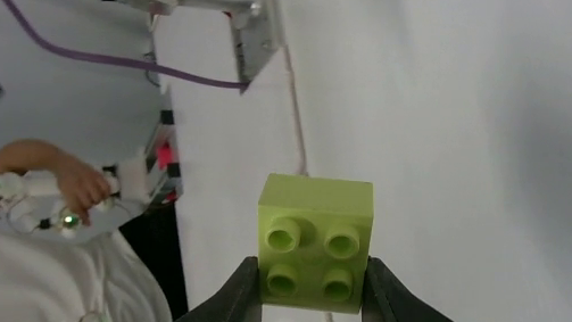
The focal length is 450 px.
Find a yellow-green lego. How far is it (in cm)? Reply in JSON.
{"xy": [314, 221], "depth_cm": 12.0}
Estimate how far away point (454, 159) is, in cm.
25.8
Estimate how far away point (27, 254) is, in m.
1.02
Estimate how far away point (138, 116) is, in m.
1.51
